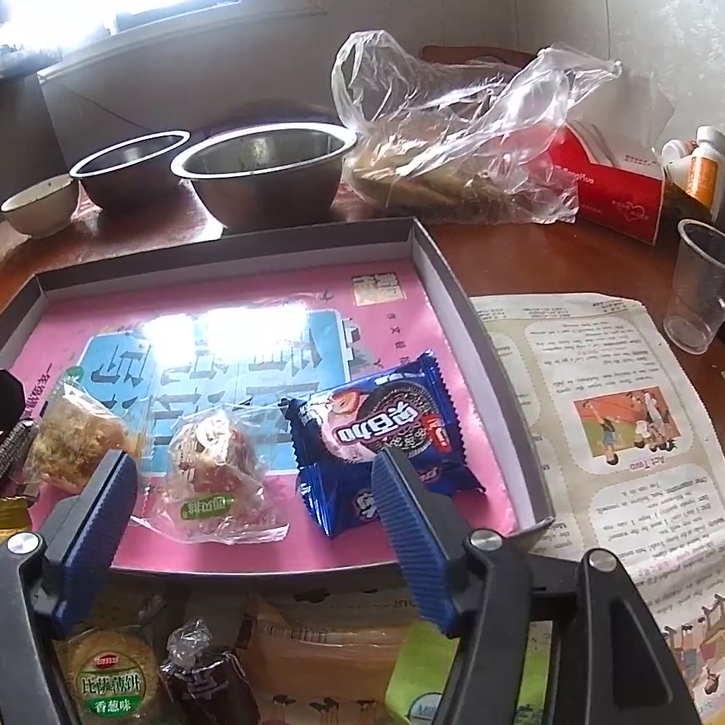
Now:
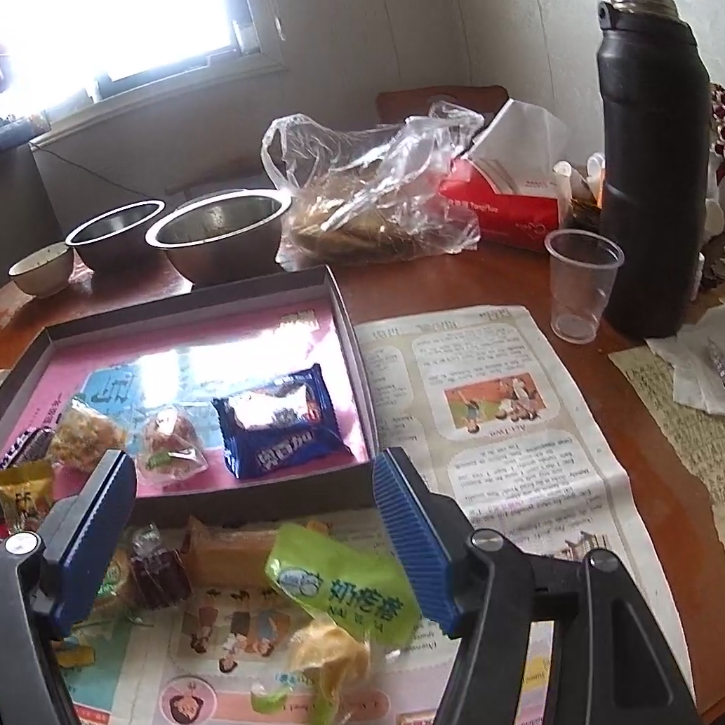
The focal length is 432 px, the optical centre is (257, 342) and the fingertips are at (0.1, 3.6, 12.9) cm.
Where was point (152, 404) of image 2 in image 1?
[179, 392]
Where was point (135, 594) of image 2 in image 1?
[169, 714]
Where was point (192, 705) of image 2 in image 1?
out of view
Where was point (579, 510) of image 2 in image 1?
[716, 569]
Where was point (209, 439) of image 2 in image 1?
[273, 460]
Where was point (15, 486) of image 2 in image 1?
out of view
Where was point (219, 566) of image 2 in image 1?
[299, 675]
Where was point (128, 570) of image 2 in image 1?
[157, 680]
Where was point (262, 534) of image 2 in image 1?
[378, 636]
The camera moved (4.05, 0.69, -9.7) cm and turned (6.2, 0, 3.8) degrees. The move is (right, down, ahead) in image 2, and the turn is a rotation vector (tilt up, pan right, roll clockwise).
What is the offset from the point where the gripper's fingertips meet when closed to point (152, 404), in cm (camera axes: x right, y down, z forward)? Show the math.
In image 1: (179, 392)
Lens distortion: small
Without the rotation = (179, 392) rotated by (-6.2, 0, -3.8) degrees = (183, 445)
Disparity in y = 445 − 404 = 41 px
Pixels from centre = 445 − 342 = 103 px
Depth = (focal length × move down − pixels from centre × move ahead) / disparity = (432 × 0.69 − 103 × (-9.7)) / 41 = (298.08 − (-999.1)) / 41 = 1297.18 / 41 = 31.6 cm
Right of the camera ≈ -7.9 cm
Down from the camera ≈ 4.7 cm
Offset = (right, down, depth) − fingertips = (-7.9, 4.7, 31.6) − (0.1, 3.6, 12.9) = (-8.0, 1.1, 18.7) cm
Between the fingers? no
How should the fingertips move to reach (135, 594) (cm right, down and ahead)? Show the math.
In image 1: (169, 714)
Lens distortion: too large to triangulate
Depth by eye ≈ 18.3 cm
Right of the camera ≈ -6.1 cm
Down from the camera ≈ 12.6 cm
Offset = (right, down, depth) − fingertips = (-6.1, 12.6, 18.3) − (0.1, 3.6, 12.9) = (-6.2, 9.0, 5.4) cm
Between the fingers? no
